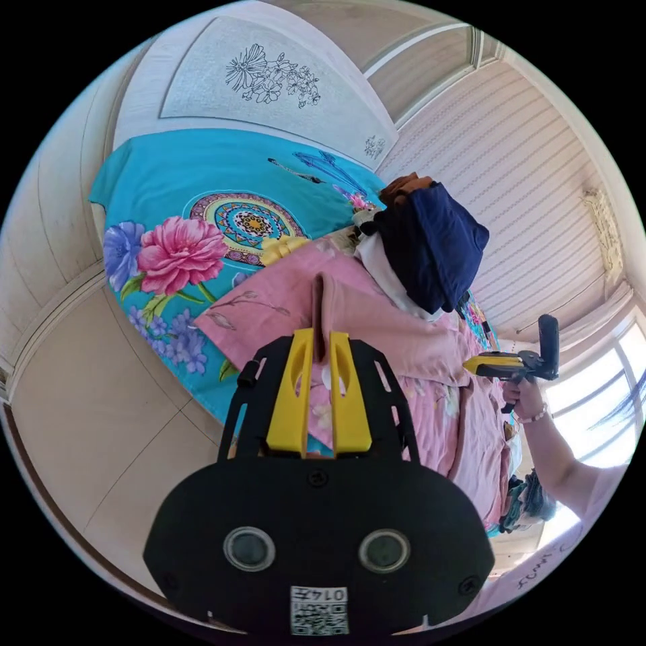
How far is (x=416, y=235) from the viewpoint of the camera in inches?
9.85

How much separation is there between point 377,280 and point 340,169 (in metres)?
0.731

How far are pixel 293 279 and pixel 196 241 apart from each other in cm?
13.0

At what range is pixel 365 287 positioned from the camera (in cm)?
29.4

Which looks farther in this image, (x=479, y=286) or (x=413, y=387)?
(x=479, y=286)

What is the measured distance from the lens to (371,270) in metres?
0.321

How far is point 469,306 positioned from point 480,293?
0.825 meters

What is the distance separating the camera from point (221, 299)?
0.167 m

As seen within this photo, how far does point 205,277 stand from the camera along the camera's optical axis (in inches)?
6.84

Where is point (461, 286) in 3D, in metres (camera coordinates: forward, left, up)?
(0.306, -0.267, 0.086)

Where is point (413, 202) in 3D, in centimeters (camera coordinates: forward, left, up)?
(21.8, -12.7, 18.3)

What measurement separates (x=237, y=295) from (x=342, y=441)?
165mm

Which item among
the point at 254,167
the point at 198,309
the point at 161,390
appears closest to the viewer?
the point at 198,309

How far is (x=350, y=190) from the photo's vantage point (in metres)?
0.608

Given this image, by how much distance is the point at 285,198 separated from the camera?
12.48 inches

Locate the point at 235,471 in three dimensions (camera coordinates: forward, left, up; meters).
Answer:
(0.045, 0.028, -0.043)

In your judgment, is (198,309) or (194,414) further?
(194,414)

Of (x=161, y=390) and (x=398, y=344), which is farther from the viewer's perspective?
(x=161, y=390)

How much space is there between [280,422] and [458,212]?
0.485 metres

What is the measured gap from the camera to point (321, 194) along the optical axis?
1.423ft

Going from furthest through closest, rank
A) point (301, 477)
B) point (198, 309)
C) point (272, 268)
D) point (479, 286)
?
point (479, 286) > point (272, 268) > point (198, 309) > point (301, 477)

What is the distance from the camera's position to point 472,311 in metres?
1.015

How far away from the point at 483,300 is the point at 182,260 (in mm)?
2272
